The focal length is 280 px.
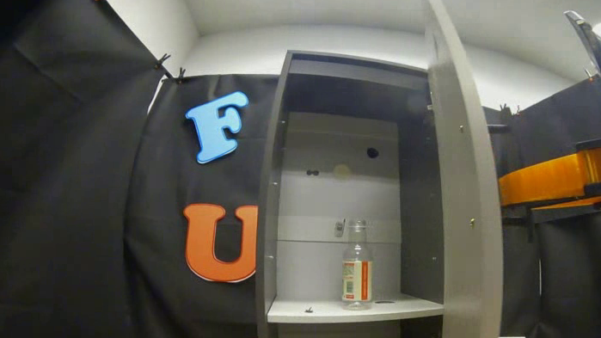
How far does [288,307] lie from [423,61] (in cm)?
184.3

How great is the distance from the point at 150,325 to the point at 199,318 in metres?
0.219

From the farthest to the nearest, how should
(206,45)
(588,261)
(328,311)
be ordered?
(206,45), (588,261), (328,311)

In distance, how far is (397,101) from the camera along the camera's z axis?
670 mm

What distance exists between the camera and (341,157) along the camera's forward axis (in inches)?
30.82

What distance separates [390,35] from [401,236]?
1743 millimetres

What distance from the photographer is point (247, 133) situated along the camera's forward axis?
103.5cm

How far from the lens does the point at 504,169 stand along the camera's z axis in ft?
3.293

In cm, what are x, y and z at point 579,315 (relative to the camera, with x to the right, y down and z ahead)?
(114.2, 63.5, 53.2)

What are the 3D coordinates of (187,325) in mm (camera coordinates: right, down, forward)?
(-421, 551, 738)

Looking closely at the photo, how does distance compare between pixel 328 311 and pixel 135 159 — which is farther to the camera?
pixel 135 159

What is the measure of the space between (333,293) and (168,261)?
569 mm

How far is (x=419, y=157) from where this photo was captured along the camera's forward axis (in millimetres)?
627

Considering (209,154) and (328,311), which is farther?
(209,154)

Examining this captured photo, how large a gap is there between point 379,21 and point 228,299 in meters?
2.131

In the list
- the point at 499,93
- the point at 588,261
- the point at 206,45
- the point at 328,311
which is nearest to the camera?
the point at 328,311

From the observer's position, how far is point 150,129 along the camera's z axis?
988mm

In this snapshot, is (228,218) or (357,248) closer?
(357,248)

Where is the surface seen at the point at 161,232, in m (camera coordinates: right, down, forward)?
(-0.493, 0.213, 0.848)

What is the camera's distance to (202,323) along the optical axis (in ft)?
2.426

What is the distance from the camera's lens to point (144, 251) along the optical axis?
817mm

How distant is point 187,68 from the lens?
167.3 cm

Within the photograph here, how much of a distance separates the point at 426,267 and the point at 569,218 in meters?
0.822
